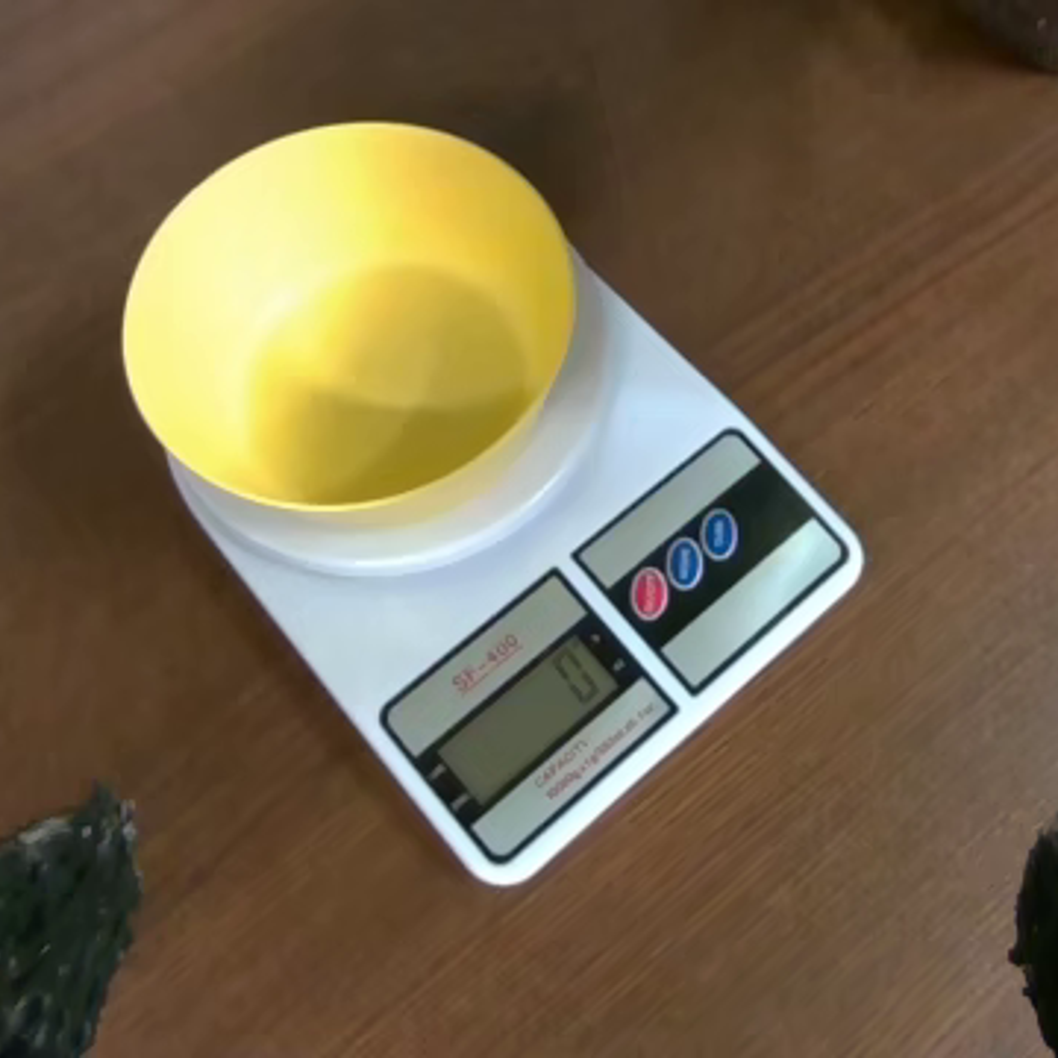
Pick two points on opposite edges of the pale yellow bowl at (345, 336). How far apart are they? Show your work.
True size ≈ 12.0 cm
Opposite edges: (145, 418), (549, 215)
Size in the image = √((549 - 145)² + (418 - 215)²) = 452 px
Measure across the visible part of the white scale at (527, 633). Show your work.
True size ≈ 15.1 cm
Opposite edges: (328, 689), (706, 380)
Size in the image = √((706 - 328)² + (689 - 380)²) = 488 px
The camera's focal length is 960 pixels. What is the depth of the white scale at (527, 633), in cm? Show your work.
Distance from the camera = focal length × true size / size in the image = 960 × 15.1 / 488 = 29.7 cm
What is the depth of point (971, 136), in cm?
37.7
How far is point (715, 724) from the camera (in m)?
0.292
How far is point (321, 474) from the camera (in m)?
0.281
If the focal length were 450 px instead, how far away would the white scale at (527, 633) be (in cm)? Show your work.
Distance from the camera = focal length × true size / size in the image = 450 × 15.1 / 488 = 13.9 cm
